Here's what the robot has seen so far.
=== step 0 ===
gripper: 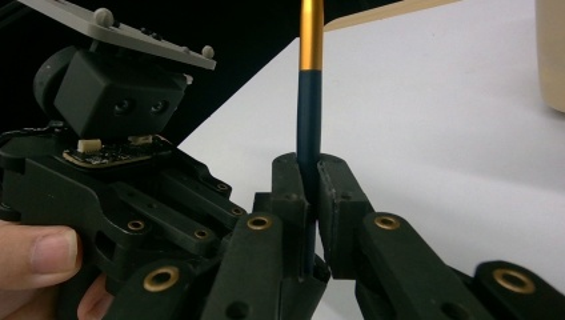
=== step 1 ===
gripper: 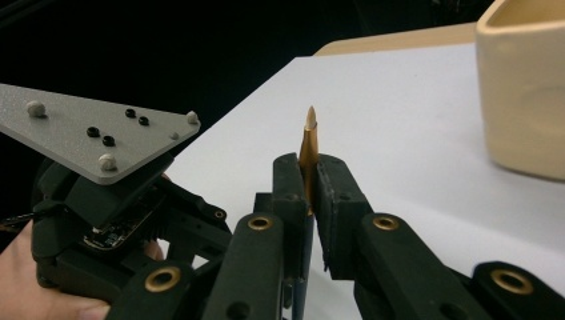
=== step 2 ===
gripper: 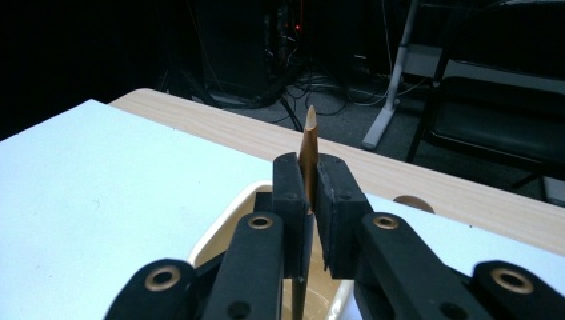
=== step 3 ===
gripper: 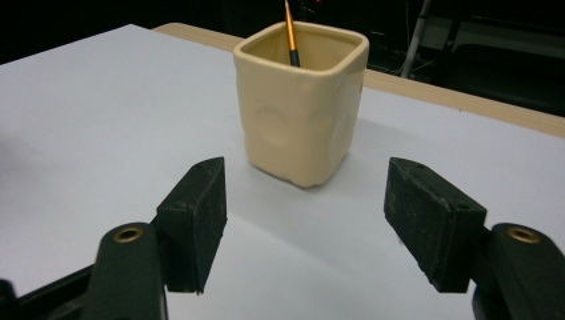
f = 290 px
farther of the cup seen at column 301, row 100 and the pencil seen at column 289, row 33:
pencil
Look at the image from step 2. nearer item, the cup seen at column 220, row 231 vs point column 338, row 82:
cup seen at column 220, row 231
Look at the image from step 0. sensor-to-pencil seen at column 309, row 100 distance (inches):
3.4
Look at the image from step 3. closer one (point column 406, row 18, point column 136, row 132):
point column 136, row 132
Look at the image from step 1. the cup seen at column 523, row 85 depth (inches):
6.2
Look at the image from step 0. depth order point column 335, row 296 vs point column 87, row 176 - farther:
point column 335, row 296
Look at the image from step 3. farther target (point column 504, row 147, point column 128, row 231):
point column 504, row 147
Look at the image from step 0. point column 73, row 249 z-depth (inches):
3.7
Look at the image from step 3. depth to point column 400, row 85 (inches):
17.0
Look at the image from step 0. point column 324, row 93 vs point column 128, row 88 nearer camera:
point column 128, row 88
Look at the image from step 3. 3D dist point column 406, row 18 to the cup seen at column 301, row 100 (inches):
73.6
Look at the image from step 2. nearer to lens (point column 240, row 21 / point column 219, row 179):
point column 219, row 179
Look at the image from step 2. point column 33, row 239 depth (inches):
11.4
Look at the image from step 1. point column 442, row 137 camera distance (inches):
10.4
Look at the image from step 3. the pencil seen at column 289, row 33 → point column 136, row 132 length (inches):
7.7
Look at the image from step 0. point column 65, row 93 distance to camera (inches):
4.1
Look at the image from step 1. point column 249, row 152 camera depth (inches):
16.0
